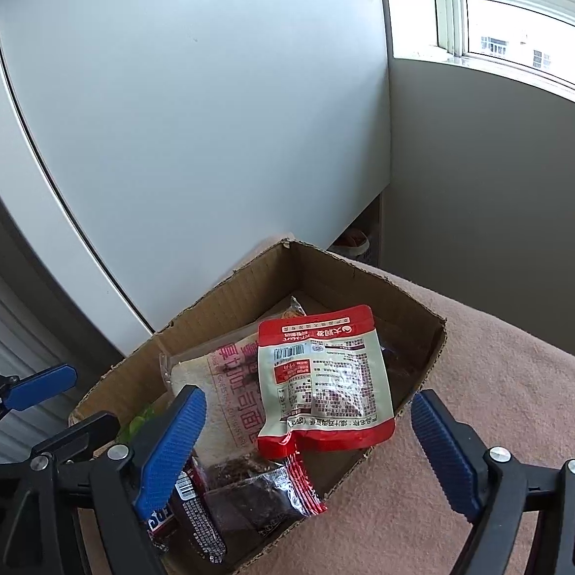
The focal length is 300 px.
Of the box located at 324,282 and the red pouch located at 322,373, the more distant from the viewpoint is the box.
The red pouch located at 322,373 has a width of 7.2 cm.
